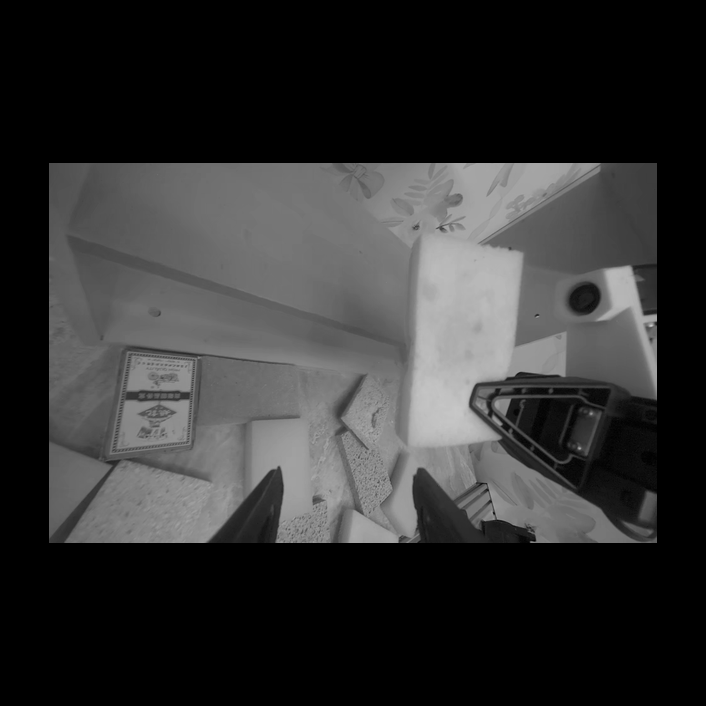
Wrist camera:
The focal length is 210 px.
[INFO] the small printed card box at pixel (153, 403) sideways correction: 175 millimeters left.
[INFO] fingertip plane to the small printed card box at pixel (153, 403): 96 millimeters.
